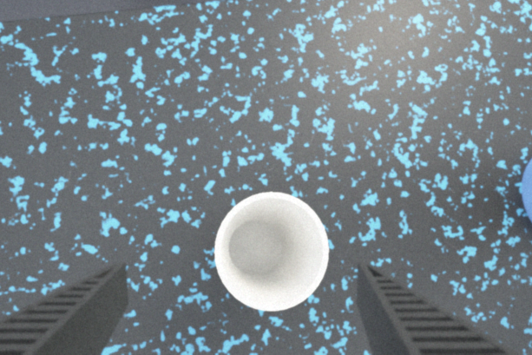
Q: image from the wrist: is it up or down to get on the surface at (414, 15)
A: up
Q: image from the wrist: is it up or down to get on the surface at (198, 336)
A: down
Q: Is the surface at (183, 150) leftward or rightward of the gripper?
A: left
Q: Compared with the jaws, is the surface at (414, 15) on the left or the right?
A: right
